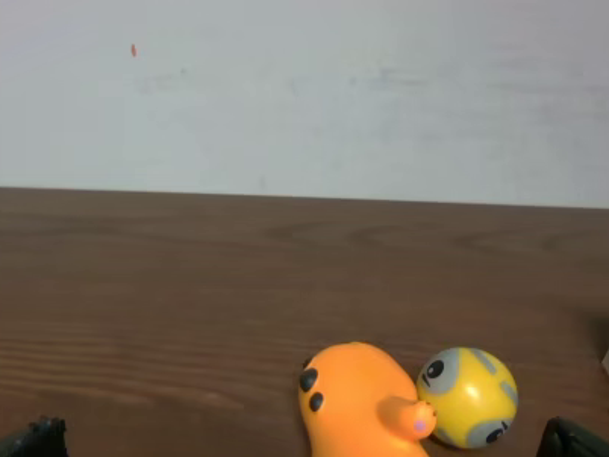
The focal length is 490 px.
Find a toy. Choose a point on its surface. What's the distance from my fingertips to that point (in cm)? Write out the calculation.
Where the fingertips would meet: at (290, 447), depth ≈ 9.5 cm
Toy: at (465, 380), depth ≈ 28.1 cm
Ahead = object depth - fingertip depth = 28.1 - 9.5 = 18.6 cm
Right of the fingertips ≈ 9.8 cm
Down from the fingertips ≈ 2.7 cm
Total distance = sqrt(ahead^2 + right^2 + down^2) = sqrt(18.6^2 + 9.8^2 + 2.7^2) = 21.2 cm
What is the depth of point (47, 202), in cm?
58.0
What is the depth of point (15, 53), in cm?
53.2
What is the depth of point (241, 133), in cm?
57.4
